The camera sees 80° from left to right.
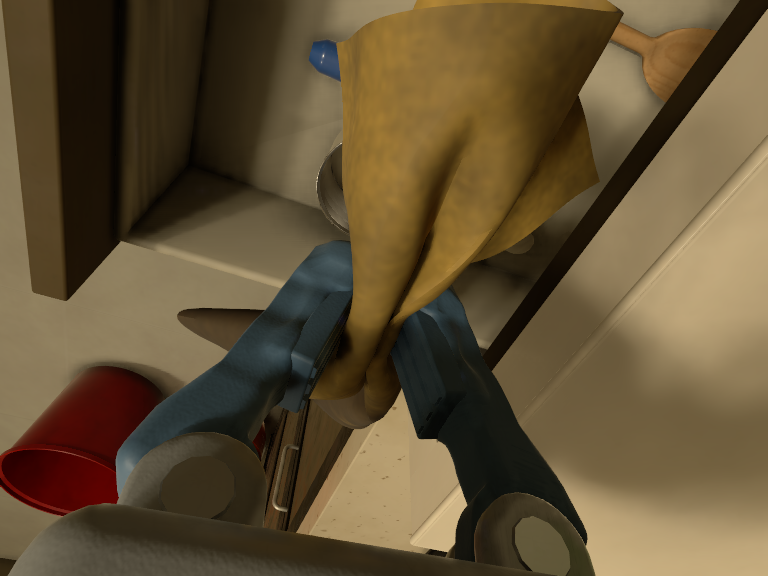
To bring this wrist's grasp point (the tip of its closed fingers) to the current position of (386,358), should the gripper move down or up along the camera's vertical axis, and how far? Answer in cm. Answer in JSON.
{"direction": "down", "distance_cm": 1.8}

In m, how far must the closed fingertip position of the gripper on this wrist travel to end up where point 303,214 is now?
0.258

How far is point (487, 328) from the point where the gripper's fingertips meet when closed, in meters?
0.231

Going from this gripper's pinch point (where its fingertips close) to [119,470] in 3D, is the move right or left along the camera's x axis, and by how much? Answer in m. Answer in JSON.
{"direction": "left", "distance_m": 0.034}

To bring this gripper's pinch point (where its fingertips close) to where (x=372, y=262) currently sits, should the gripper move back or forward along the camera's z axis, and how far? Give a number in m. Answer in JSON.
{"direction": "back", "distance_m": 0.037}

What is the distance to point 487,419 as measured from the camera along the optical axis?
0.088 meters

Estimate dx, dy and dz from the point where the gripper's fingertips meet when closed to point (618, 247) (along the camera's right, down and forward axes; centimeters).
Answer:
(8.7, -1.4, 4.4)

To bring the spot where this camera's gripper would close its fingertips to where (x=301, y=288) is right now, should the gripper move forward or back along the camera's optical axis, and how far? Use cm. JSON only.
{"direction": "back", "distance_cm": 2.3}

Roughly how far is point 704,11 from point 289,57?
271 millimetres

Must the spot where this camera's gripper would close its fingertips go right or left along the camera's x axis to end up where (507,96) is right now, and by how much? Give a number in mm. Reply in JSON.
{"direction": "right", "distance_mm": 22}

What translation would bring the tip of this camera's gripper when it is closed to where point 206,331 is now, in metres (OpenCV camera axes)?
(-0.052, 0.014, 0.018)

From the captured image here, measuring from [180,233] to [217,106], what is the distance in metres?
0.105

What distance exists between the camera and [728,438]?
0.195m

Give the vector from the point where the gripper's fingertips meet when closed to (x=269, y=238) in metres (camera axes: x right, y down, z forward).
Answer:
(-0.079, -0.034, 0.202)

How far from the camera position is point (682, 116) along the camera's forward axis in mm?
164

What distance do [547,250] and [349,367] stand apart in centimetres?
34.2

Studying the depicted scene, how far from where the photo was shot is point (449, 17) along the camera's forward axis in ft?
0.234

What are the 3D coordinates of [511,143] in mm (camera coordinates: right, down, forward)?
(22, -24, 78)

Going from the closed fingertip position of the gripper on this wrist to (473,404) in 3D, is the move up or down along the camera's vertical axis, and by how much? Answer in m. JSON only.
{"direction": "down", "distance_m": 0.024}

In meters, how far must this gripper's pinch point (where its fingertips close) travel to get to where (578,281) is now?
0.100
